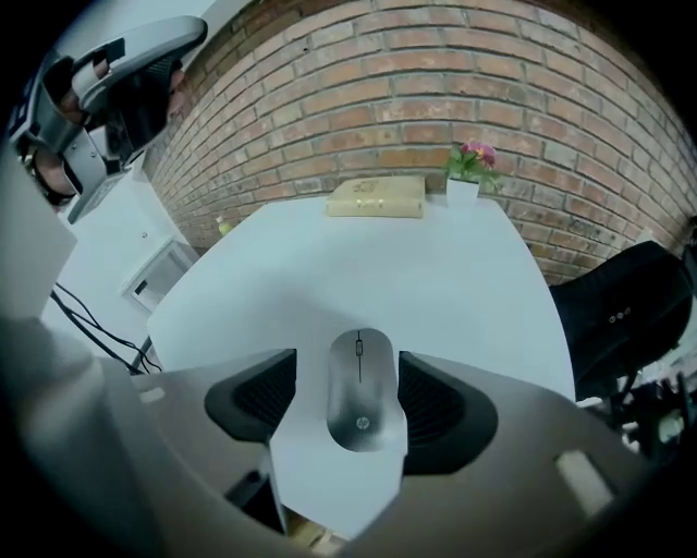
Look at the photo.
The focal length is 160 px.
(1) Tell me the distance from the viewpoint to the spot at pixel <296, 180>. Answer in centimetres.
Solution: 51.2cm
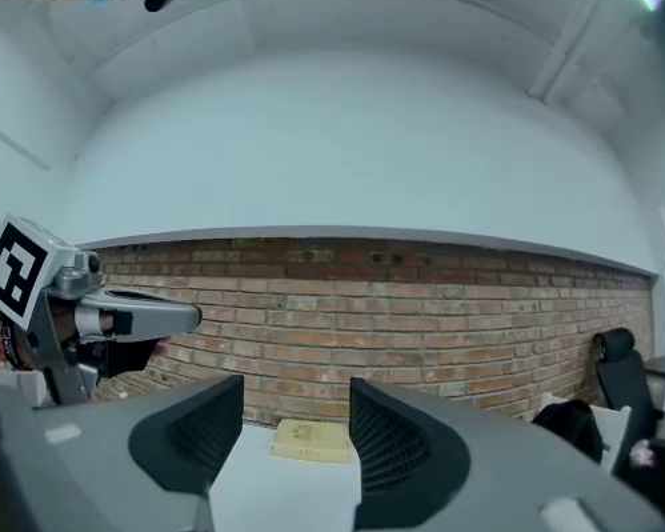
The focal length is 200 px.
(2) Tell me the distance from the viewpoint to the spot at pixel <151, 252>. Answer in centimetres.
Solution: 73.0cm
